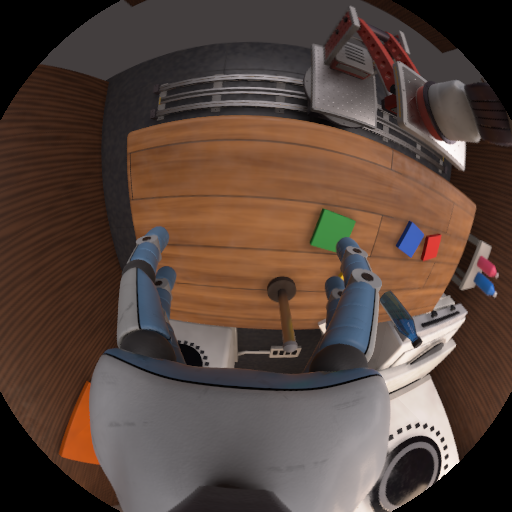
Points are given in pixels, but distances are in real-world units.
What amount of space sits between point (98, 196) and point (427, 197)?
79.71 inches

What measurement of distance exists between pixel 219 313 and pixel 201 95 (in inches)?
50.37

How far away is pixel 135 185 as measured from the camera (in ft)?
1.079

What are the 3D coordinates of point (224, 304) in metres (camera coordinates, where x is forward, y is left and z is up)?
(0.492, 0.092, -0.142)

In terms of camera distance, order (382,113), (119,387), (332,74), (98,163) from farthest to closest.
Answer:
(98,163) → (382,113) → (332,74) → (119,387)

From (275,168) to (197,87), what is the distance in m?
1.144

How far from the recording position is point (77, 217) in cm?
81.4

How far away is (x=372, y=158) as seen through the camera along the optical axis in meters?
0.291

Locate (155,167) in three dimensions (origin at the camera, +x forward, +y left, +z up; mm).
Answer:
(313, 226, 199)

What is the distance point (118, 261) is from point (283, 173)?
182.5 centimetres

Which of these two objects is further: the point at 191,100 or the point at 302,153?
the point at 191,100

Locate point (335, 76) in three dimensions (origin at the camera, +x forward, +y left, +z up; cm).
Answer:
(50.4, -42.7, 96.4)

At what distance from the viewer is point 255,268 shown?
431mm

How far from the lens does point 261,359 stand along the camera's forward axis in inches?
82.44

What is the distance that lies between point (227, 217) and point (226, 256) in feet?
0.318

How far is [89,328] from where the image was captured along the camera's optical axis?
3.001 feet

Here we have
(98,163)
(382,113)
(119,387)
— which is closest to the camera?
(119,387)

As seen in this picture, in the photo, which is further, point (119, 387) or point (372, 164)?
point (372, 164)

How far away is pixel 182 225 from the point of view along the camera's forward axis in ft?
1.246

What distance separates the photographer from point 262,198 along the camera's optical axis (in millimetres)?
350

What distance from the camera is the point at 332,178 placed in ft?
1.060

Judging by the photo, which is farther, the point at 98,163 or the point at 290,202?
the point at 98,163

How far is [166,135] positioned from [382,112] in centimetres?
148.5
